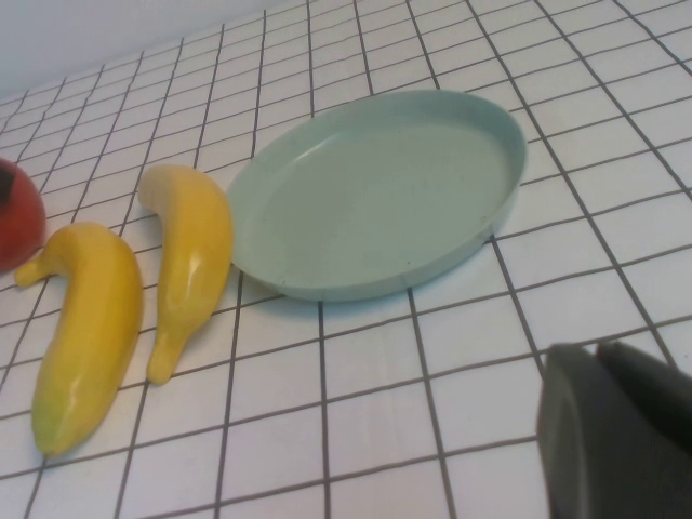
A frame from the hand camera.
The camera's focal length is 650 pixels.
Prompt: Check which of point (107, 96) and point (528, 347) is farther from the camera.
Response: point (107, 96)

Prompt: If I'm looking through this camera, how far away is point (316, 231)? [cm]
Response: 41.1 cm

Prompt: Please tell me the depth of point (190, 81) as seen from the camera. [cm]
Response: 68.1 cm

Prompt: Is it more than 20 cm from the camera to point (171, 496)?
Response: yes

Prompt: distance camera point (640, 128)
[cm]
Response: 39.7 cm

Prompt: Does point (201, 136) sit beyond the 100 cm mark from the camera?
Response: no

Prompt: Report the point-to-point distance between point (190, 81) and point (528, 347). [cm]
Response: 50.8 cm

